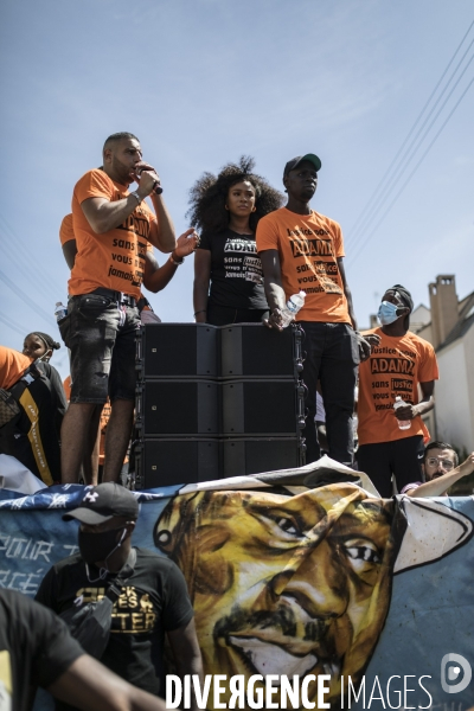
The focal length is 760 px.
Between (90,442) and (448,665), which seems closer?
(448,665)

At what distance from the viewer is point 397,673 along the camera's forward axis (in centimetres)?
360

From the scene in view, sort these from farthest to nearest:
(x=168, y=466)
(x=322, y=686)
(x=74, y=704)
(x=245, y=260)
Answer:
(x=245, y=260), (x=168, y=466), (x=322, y=686), (x=74, y=704)

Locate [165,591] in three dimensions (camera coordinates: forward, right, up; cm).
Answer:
(319, -30, -99)

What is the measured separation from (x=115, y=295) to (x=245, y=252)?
1230 mm

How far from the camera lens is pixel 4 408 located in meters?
5.15

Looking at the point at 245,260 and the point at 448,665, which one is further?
the point at 245,260

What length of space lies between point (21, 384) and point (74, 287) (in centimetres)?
101

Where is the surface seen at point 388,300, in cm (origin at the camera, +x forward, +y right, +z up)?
(606, 121, 44)

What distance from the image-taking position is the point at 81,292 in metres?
4.63

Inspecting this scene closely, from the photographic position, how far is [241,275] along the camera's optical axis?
17.9 feet

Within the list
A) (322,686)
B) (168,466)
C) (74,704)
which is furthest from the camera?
(168,466)

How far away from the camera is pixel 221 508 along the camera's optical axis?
12.6 ft

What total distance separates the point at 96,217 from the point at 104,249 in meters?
0.21

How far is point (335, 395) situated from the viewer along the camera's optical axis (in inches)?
197

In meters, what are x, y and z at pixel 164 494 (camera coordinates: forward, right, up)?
(3.89, -0.37, -0.71)

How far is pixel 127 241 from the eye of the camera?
4.83 meters

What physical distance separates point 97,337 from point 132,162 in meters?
1.22

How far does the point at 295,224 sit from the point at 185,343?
128cm

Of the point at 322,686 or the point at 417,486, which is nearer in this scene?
the point at 322,686

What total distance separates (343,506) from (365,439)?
182 cm

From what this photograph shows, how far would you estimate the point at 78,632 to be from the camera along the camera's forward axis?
298 centimetres

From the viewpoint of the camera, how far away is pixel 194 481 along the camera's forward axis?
4492mm
